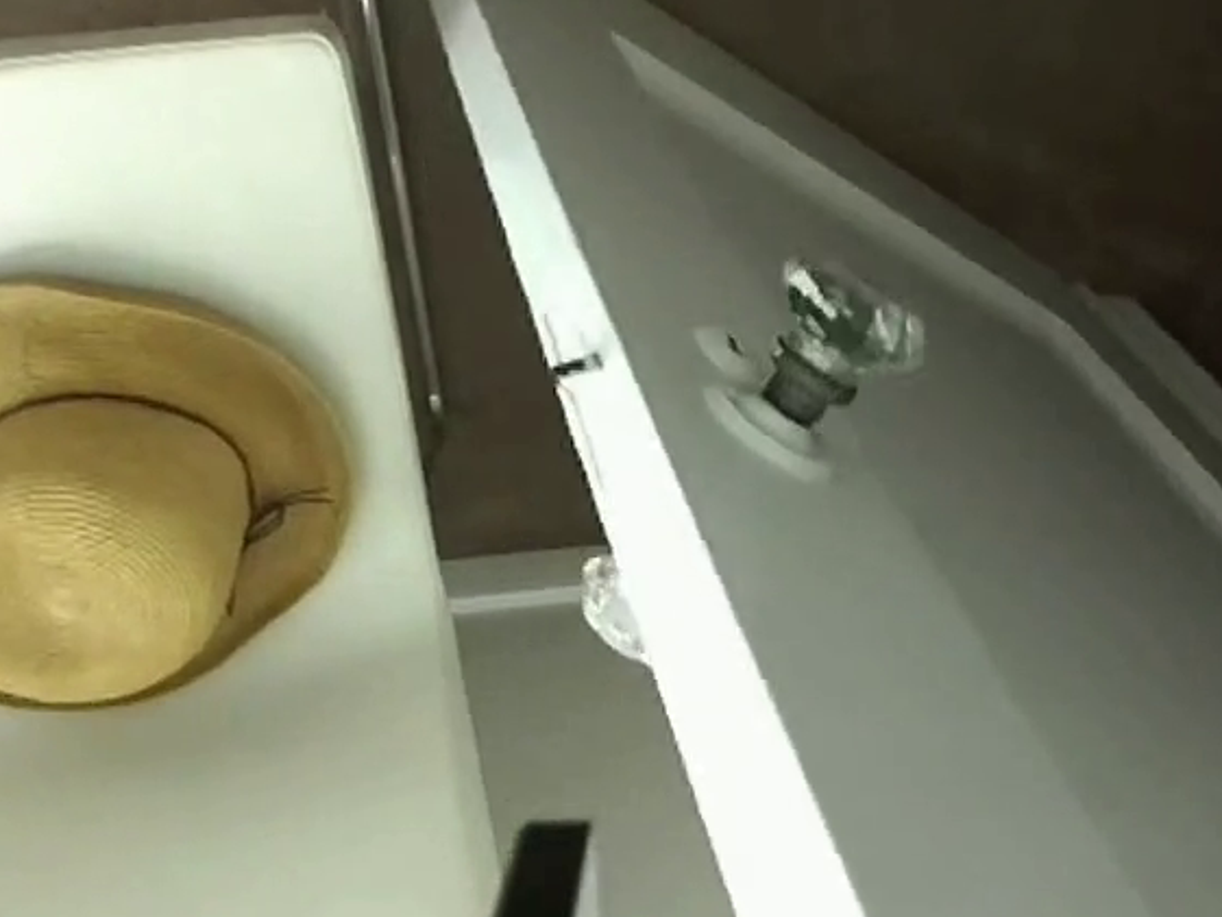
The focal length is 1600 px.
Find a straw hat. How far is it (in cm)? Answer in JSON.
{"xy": [75, 469], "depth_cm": 85.3}
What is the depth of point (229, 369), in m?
0.92
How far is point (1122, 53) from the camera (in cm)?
141.8
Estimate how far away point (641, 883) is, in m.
1.29
